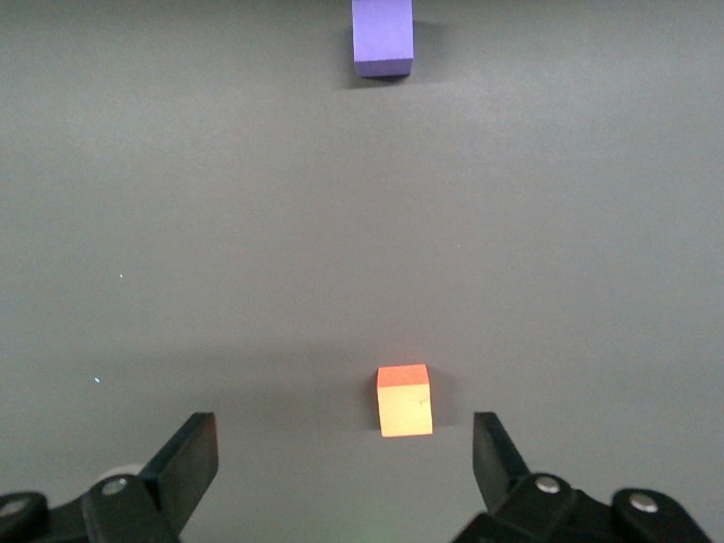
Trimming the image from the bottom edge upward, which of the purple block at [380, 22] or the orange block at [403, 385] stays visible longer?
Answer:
the purple block
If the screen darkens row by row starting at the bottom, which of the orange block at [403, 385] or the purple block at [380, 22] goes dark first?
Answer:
the orange block
